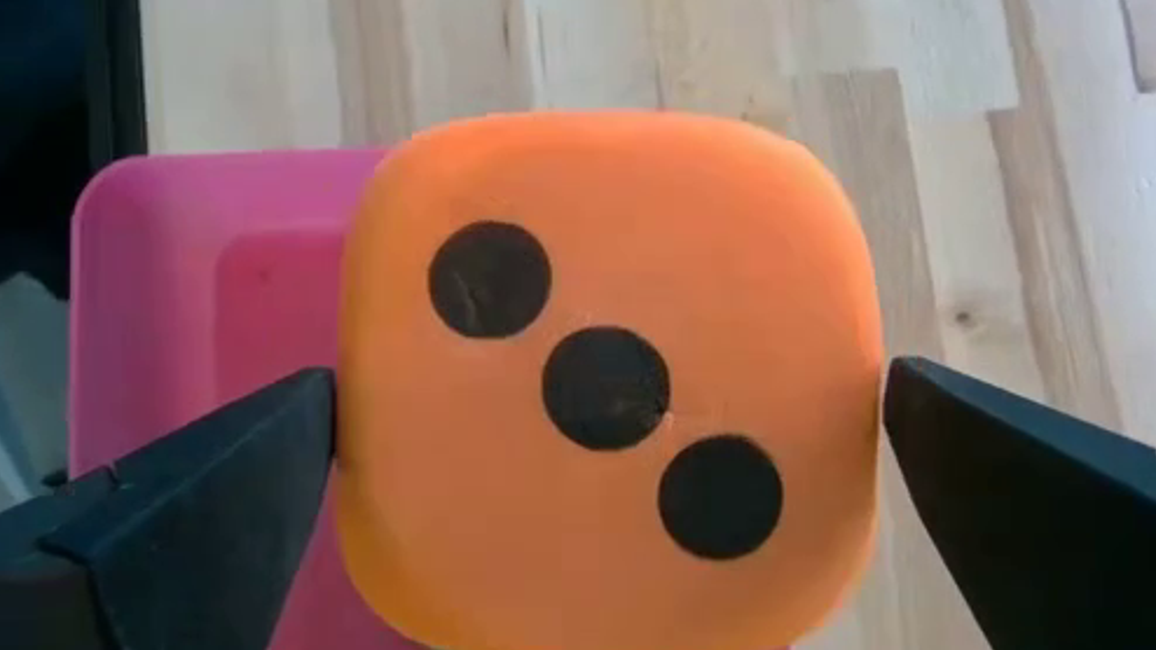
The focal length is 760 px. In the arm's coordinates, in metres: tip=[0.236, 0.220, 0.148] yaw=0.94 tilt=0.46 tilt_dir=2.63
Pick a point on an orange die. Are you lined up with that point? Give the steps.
Orange die: pixel (604, 403)
Where the gripper would land: (632, 403)
Gap right in the picture ≈ -0.003 m
Gap up in the picture ≈ 0.000 m
Picture right, in the arm's axes = (cos(yaw), sin(yaw)) = (cos(0.94), sin(0.94)) = (0.590, 0.808)
Picture up, in the arm's axes = (-sin(yaw), cos(yaw)) = (-0.808, 0.590)
Move = gap right * picture right + gap up * picture up = -0.003 * (0.590, 0.808) + 0.000 * (-0.808, 0.590) = (-0.002, -0.002) m
New position = tip + move = (0.236, 0.220) + (-0.002, -0.002) = (0.234, 0.218) m
Distance to move = sqrt((-0.002)^2 + (-0.002)^2) = 0.003 m
Lined up (within 0.02 m)? 0.003 < 0.02, so yes
